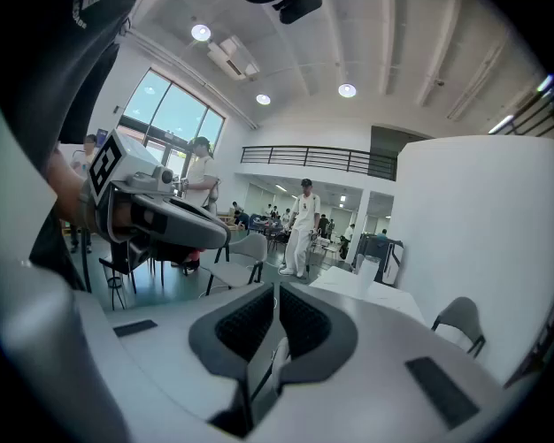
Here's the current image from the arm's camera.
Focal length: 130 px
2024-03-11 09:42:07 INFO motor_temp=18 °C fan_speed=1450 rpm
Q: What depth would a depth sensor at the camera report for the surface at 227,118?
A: 4.29 meters
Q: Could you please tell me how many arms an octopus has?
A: Eight arms
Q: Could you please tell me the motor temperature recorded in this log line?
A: The motor temperature recorded is 18 °C.
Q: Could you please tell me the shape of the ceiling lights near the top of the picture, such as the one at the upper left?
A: Round
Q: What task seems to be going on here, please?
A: Someone seems to be handling gripper devices, though no object is clearly being grasped.
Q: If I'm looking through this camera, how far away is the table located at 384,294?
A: 0.67 meters
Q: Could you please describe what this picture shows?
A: A wide-angle view from a gripper shows a bright, high-ceilinged room with people, grey chairs, tables, a railed balcony and a second handheld device on the left.
